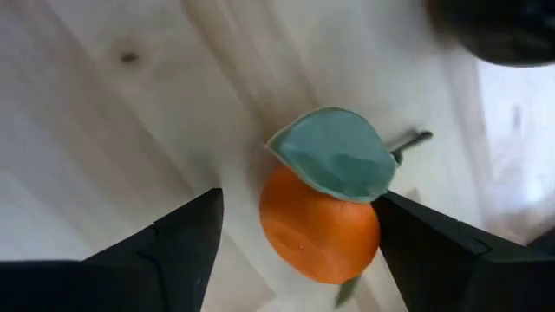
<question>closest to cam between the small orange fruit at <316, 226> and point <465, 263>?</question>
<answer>It's point <465, 263>.</answer>
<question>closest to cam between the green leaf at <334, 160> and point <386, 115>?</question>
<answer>It's the green leaf at <334, 160>.</answer>
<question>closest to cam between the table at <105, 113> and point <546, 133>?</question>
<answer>It's the table at <105, 113>.</answer>
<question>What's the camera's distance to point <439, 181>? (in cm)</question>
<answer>Roughly 14.3 cm from the viewpoint.</answer>
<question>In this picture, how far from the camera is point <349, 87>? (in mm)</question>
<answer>The depth is 112 mm.</answer>
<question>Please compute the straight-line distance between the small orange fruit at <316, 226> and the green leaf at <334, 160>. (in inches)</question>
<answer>That's roughly 0.8 in.</answer>
